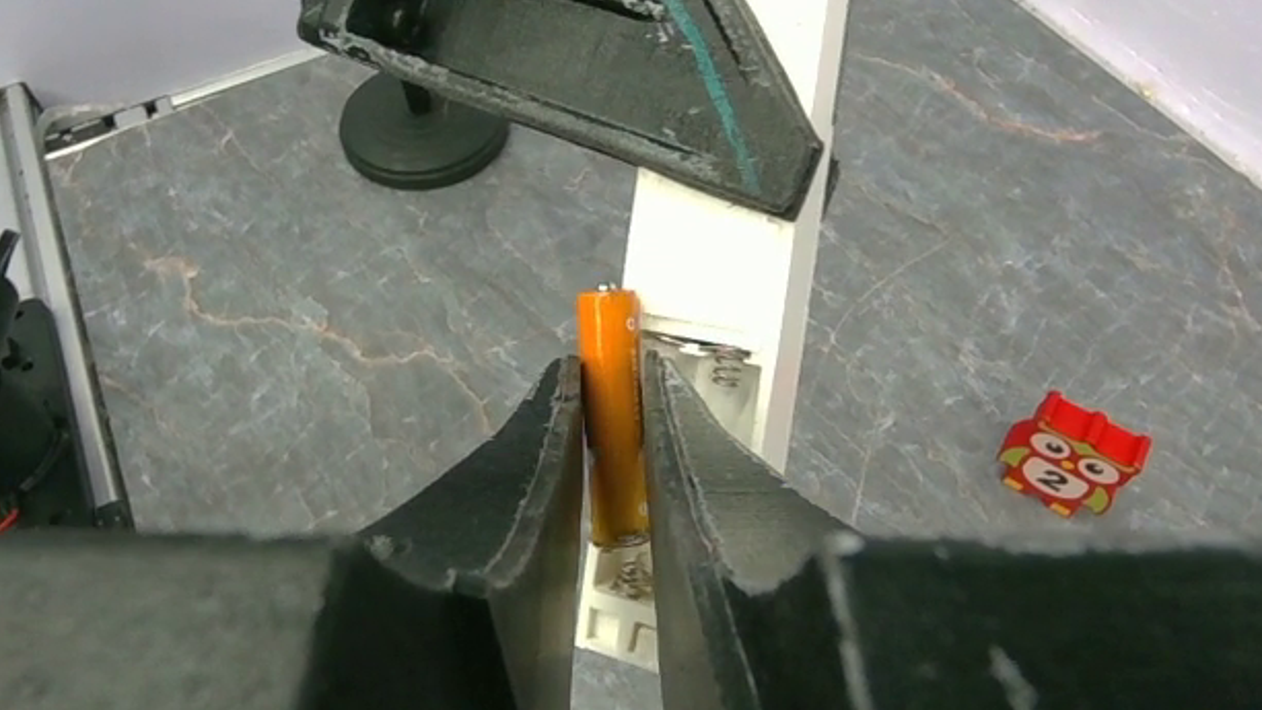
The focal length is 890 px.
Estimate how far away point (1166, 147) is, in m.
0.61
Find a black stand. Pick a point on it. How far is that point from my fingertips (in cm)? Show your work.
Where the fingertips would meet: pixel (613, 376), depth ≈ 14.9 cm
Black stand: pixel (416, 138), depth ≈ 58.9 cm
Forward = object depth - fingertip depth = 58.9 - 14.9 = 44.0 cm
Right of the fingertips ≈ -13.4 cm
Down from the fingertips ≈ -10.6 cm
Total distance = √(forward² + right² + down²) = √(44.0² + (-13.4)² + (-10.6)²) = 47.2 cm
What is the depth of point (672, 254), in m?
0.15
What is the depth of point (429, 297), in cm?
53.3
